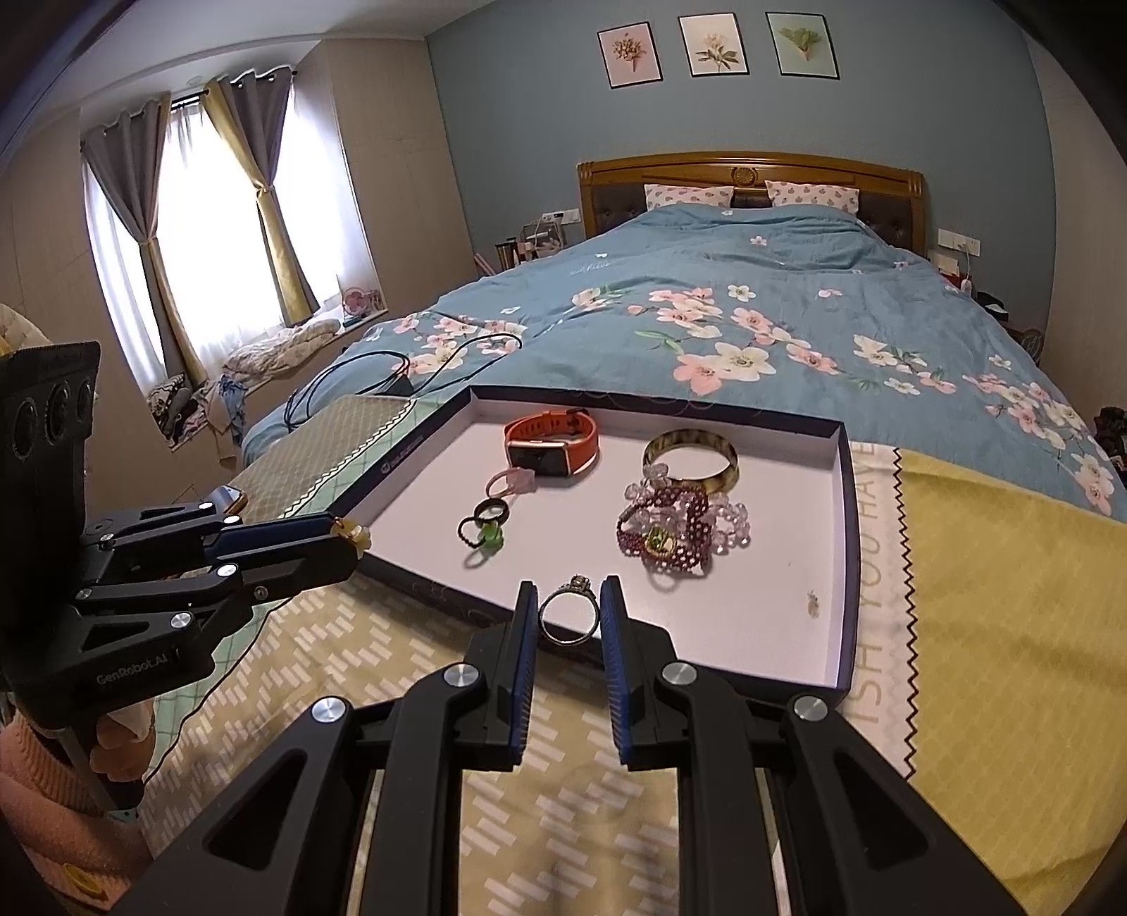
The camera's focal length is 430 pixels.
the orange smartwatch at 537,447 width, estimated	6.1 cm.
